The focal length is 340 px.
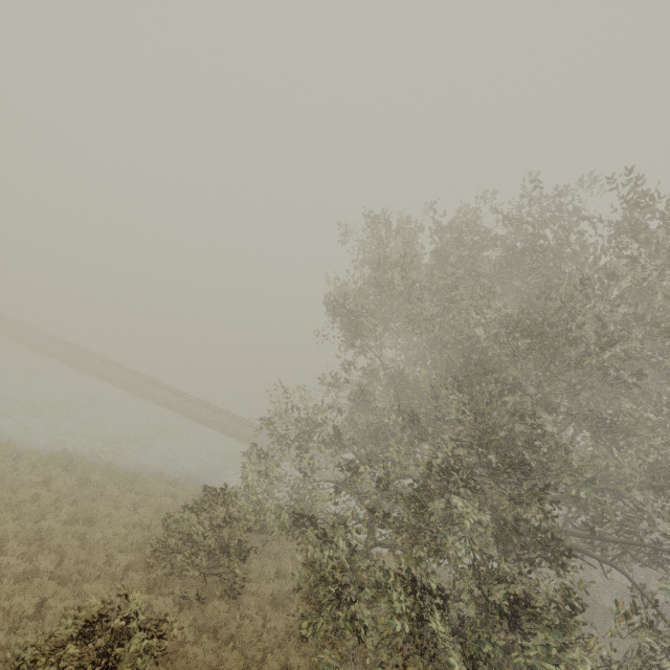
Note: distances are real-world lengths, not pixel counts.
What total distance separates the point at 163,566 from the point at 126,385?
920 inches

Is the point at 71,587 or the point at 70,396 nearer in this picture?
the point at 71,587

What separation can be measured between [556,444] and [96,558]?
497 inches

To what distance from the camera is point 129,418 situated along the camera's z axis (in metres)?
23.3

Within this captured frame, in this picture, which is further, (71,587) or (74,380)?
(74,380)

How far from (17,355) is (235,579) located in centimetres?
2856

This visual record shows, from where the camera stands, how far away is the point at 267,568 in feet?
40.1

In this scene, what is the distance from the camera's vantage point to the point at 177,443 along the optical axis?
22328mm

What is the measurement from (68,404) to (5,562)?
15.7 meters

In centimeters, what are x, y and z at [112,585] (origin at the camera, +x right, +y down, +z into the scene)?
(-577, 651, 870)

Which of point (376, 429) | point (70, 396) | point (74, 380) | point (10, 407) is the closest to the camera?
point (376, 429)

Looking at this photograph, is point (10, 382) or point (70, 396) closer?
point (10, 382)

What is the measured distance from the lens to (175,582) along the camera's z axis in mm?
10062

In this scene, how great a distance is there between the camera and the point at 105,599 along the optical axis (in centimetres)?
635

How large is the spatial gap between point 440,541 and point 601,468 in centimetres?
494

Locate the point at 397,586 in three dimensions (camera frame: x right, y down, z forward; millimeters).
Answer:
(1302, 5261, 7000)

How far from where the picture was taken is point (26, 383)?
21.9 meters

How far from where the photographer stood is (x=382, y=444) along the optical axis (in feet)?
41.4

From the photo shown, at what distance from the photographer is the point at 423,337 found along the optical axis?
578 inches

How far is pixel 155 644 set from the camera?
5809mm

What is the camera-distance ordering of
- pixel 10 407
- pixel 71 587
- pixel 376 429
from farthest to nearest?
pixel 10 407 > pixel 376 429 > pixel 71 587

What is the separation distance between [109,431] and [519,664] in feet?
70.4
